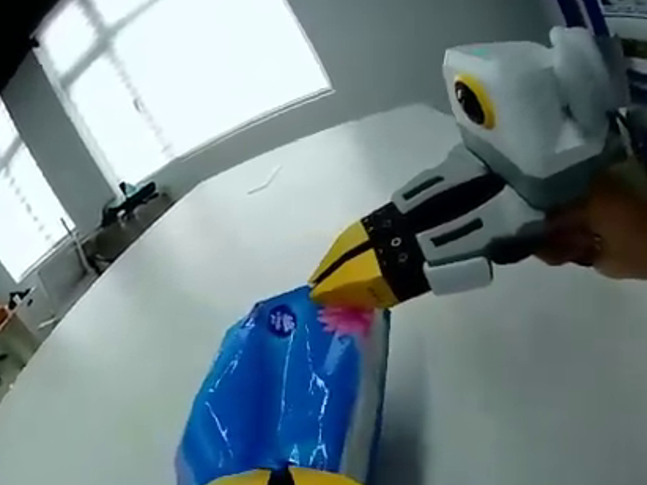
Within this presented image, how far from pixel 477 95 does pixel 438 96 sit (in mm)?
2187

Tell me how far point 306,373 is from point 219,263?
42.9 cm

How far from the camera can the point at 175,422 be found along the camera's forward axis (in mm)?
253

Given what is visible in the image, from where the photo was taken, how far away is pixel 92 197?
2.49m

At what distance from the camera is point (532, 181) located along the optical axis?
4.43 inches

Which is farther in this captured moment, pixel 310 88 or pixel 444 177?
pixel 310 88

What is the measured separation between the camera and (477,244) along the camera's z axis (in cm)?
13.8

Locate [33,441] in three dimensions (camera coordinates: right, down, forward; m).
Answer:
(-0.429, 0.271, 0.280)

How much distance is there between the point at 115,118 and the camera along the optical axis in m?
2.22

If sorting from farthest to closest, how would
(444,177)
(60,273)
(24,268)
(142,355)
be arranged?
1. (24,268)
2. (60,273)
3. (142,355)
4. (444,177)

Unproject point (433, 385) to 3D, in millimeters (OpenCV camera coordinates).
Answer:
(80, 96, 209)

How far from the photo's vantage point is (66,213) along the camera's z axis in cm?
255.8

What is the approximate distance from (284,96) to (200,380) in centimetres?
218.3

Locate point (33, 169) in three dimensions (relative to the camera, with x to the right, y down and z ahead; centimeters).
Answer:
(-281.8, -93.1, 234.0)

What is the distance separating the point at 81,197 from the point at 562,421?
3.39 metres

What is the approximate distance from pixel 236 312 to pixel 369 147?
62.8cm

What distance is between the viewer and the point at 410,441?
17.7cm

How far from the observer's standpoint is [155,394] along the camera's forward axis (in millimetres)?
297

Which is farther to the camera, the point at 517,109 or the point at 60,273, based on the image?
the point at 60,273

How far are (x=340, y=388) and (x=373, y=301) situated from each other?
2.21 inches

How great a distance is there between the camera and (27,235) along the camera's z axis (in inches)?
105.88

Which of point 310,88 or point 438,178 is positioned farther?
point 310,88

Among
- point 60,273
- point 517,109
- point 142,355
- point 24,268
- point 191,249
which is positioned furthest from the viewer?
point 24,268
